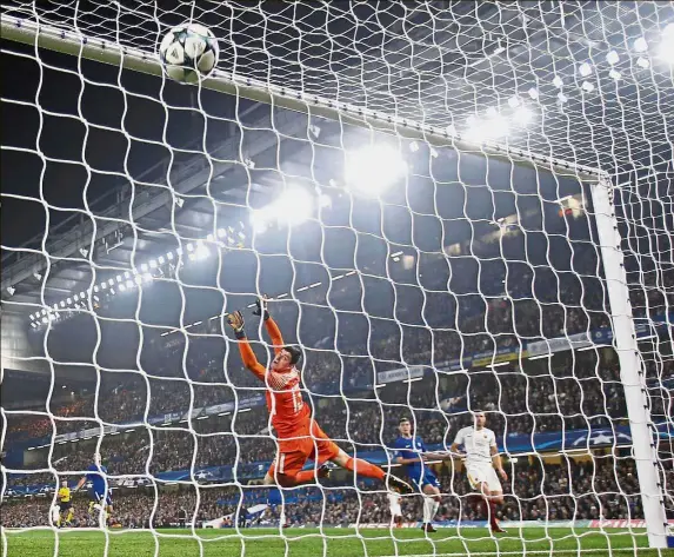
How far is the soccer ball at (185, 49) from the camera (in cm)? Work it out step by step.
Edges: (189, 22), (189, 84)
Actual size ~ 28.7 cm
Size in the image = 84 - 22 = 62 px
Focal length ~ 700 px
Depth = focal length * actual size / size in the image = 700 * 28.7 / 62 = 324.0 cm
